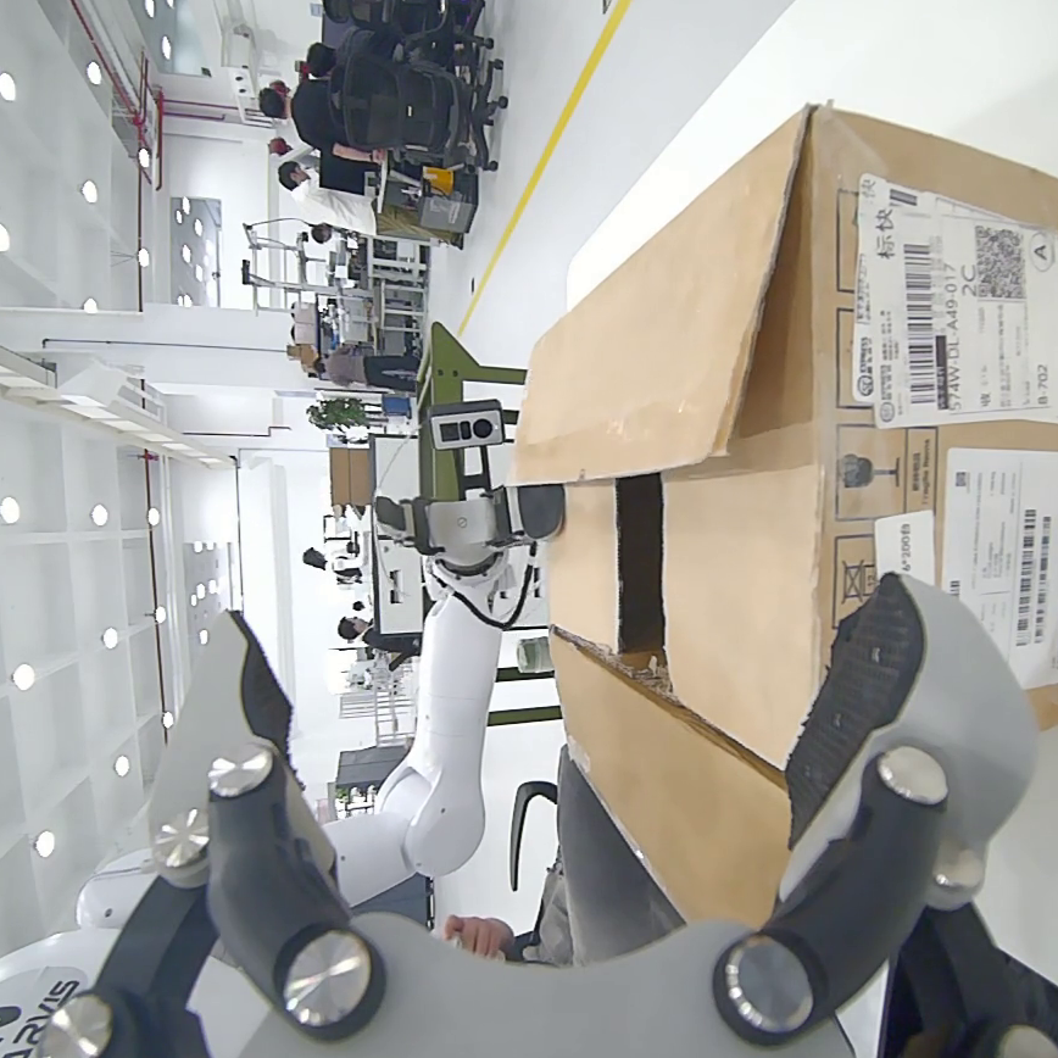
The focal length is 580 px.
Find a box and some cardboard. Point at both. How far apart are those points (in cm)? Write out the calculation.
Box: at (756, 445), depth: about 22.6 cm
Cardboard: at (707, 365), depth: about 22.0 cm
Difference across the image: about 3.6 cm
Depth difference = 22.6 - 22.0 = 0.6 cm
Distance = sqrt(difference across the image^2 + depth difference^2) = sqrt(3.6^2 + 0.6^2) = 3.6 cm
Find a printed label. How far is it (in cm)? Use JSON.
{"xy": [1015, 512], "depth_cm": 22.9}
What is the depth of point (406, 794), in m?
0.607
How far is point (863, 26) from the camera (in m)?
0.328
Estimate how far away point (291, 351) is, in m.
5.262
